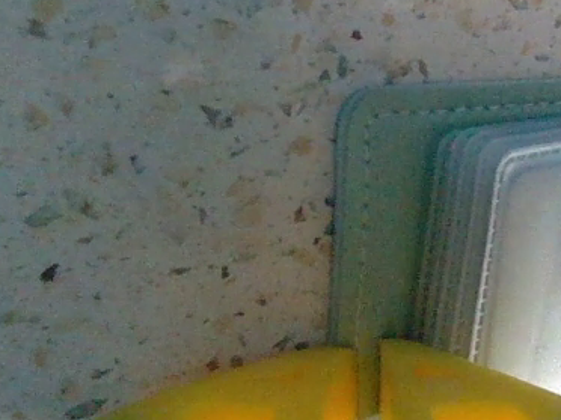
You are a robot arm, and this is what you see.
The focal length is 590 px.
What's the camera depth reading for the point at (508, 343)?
85 mm
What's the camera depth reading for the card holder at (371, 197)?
79 mm
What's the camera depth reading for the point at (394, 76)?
76 mm
